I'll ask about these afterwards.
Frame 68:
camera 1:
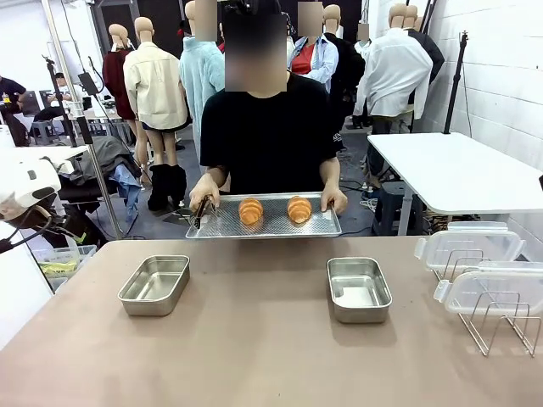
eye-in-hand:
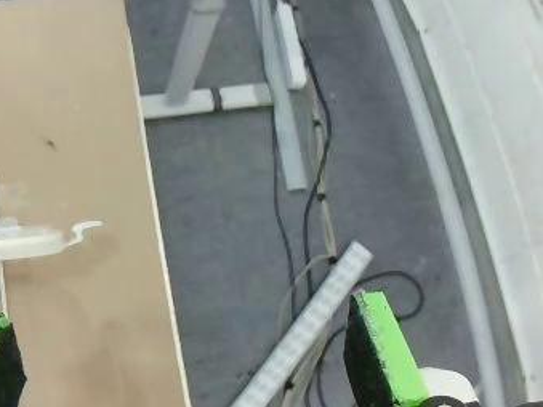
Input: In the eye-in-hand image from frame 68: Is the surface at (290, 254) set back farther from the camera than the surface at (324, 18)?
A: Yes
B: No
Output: B
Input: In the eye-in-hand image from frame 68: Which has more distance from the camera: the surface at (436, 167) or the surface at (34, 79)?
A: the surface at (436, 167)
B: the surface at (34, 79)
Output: A
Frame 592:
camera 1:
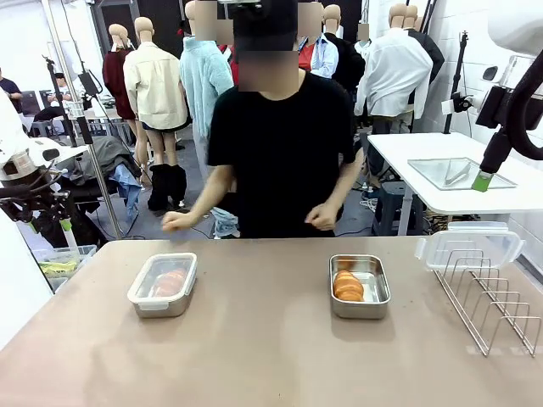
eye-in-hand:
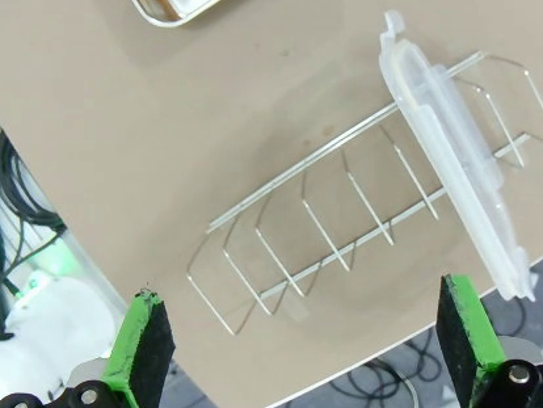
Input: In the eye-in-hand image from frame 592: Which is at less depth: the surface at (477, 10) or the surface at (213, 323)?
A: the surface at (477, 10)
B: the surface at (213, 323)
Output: A
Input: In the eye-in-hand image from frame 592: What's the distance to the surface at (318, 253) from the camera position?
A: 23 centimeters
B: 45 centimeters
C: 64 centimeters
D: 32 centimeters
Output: B
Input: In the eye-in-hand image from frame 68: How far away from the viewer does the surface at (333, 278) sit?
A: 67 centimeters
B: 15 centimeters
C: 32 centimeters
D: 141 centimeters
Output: D
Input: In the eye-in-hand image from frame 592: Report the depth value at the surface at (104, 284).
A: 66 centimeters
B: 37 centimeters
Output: A
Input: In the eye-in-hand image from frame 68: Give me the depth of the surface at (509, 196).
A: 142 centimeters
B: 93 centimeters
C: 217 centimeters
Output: A
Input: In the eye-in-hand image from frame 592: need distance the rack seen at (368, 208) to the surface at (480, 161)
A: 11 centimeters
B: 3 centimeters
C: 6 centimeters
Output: A
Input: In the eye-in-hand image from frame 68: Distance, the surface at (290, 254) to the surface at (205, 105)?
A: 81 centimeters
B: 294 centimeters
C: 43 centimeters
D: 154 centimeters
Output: C
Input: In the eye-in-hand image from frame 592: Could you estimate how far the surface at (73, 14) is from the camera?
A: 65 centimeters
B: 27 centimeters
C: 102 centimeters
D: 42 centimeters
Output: D
